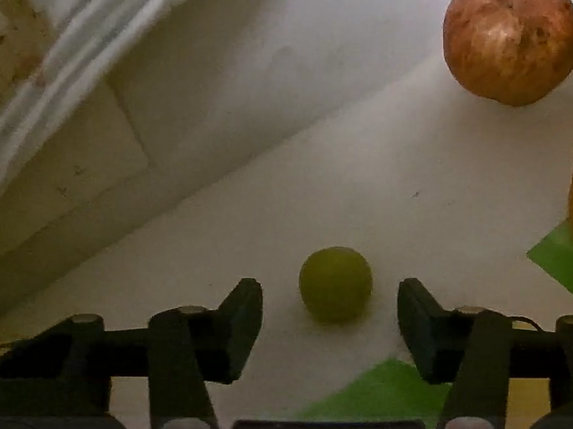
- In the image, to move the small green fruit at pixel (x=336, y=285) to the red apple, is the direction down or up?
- Up
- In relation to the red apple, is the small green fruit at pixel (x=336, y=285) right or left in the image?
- Left
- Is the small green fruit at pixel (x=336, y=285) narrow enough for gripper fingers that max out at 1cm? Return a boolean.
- False
